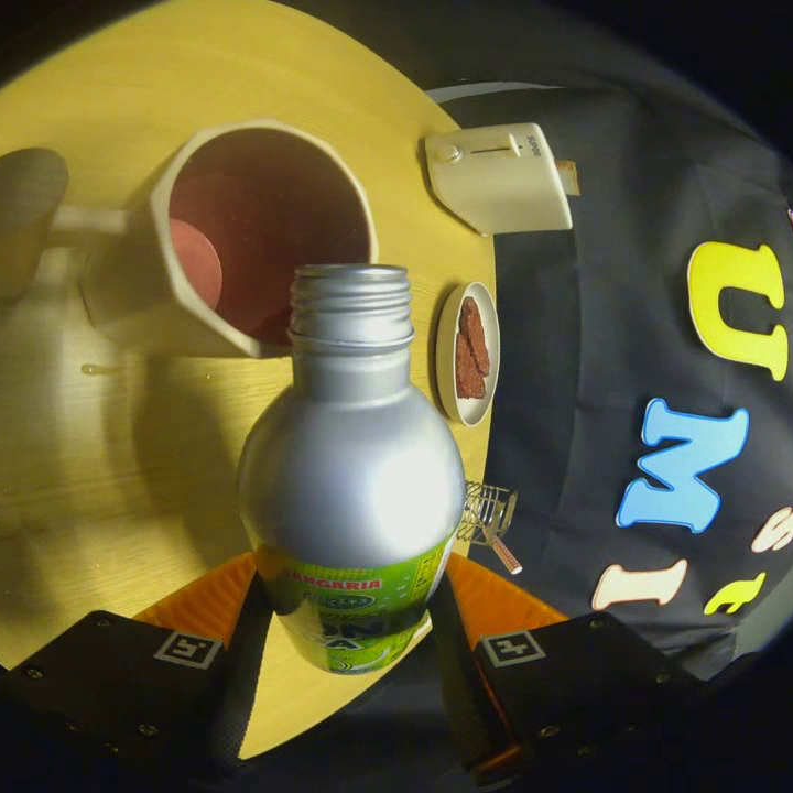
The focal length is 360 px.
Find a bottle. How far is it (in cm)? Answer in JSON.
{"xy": [349, 460], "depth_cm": 7.6}
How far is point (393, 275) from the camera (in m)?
0.074
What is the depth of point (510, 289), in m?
0.671
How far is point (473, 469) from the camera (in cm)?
56.8
